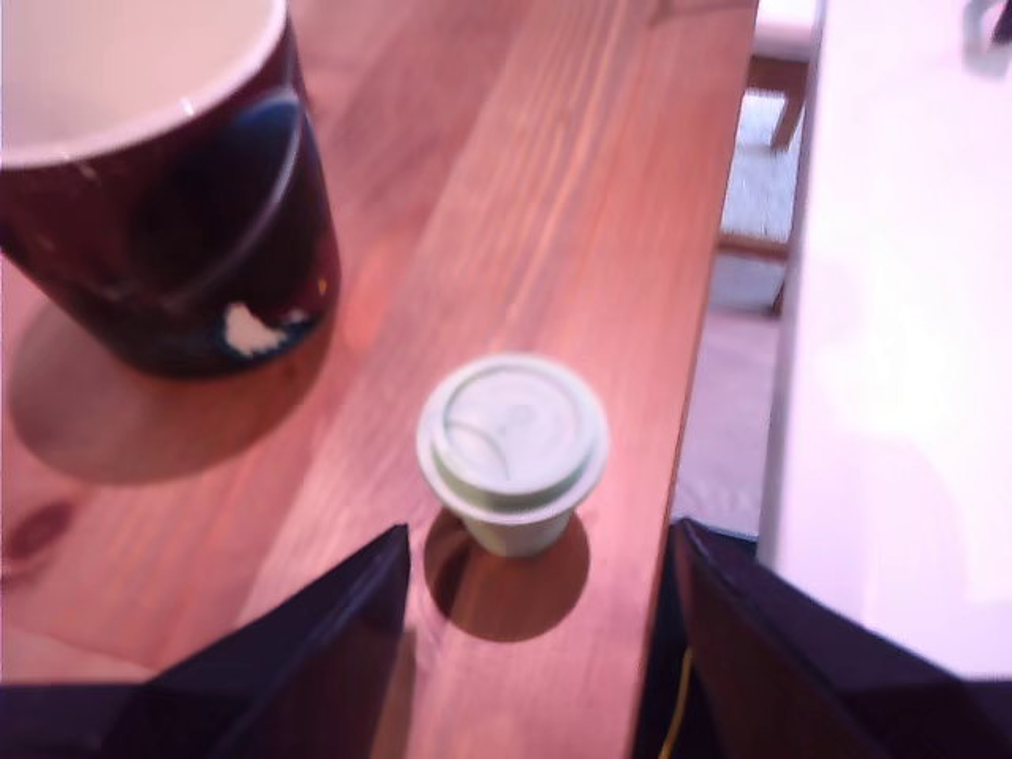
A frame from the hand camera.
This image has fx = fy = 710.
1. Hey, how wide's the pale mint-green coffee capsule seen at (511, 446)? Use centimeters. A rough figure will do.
4 centimeters
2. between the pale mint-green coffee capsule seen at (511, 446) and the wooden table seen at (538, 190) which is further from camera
The wooden table
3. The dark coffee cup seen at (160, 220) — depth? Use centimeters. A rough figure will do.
14 centimeters
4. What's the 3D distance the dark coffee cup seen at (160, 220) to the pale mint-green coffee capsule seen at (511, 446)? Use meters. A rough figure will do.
0.08 meters
